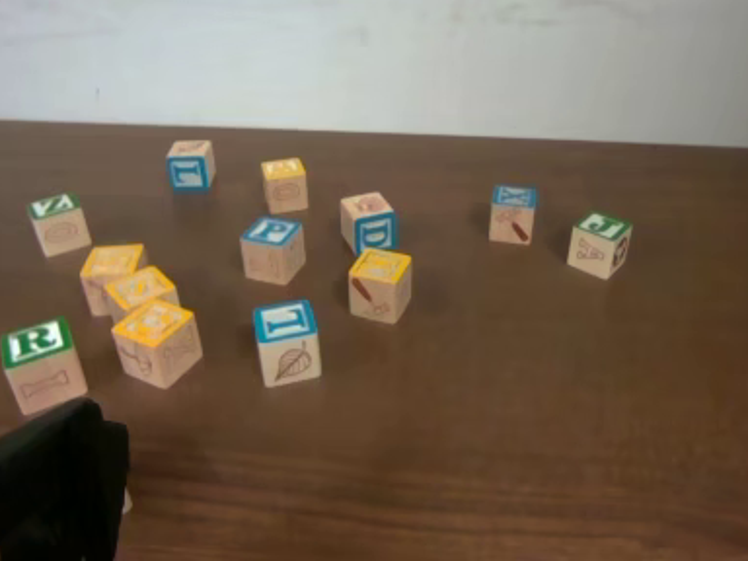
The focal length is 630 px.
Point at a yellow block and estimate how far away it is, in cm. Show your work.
Location: (380, 265)
Opposite edges: (356, 262), (406, 270)
Span in pixels = sqrt((406 - 356)**2 + (270 - 262)**2) = 51 px
Real span ~ 3.0 cm
Distance from the camera = focal length * real span / span in pixels = 630 * 3.0 / 51 = 37.1 cm
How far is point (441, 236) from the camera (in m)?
0.466
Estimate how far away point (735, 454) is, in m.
0.301
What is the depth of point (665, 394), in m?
0.334
